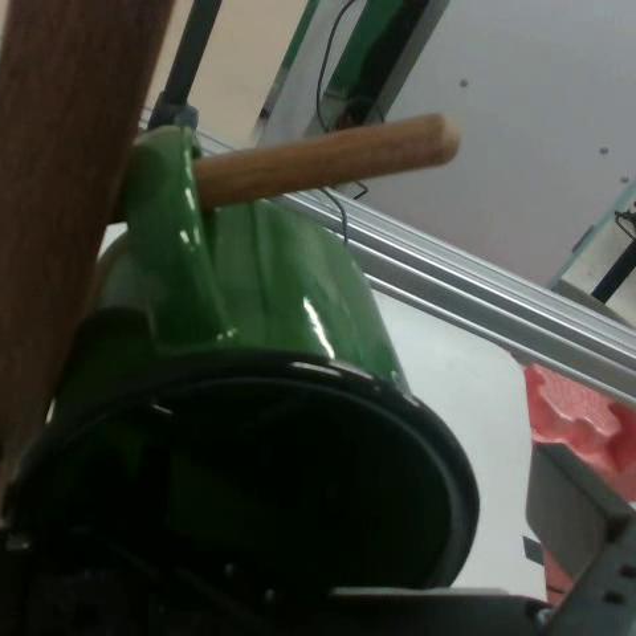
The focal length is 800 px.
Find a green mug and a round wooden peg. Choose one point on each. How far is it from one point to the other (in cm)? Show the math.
Green mug: pixel (298, 298), depth ≈ 15.6 cm
Round wooden peg: pixel (331, 157), depth ≈ 12.8 cm
Gap in the image plane ≈ 2.2 cm
Depth gap = 15.6 - 12.8 = 2.8 cm
Distance = sqrt(gap in the image plane^2 + depth gap^2) = sqrt(2.2^2 + 2.8^2) = 3.6 cm
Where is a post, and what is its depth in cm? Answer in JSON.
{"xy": [53, 200], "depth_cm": 12.6}
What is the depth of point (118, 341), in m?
0.15
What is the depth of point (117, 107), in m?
0.12
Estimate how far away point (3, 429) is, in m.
0.16
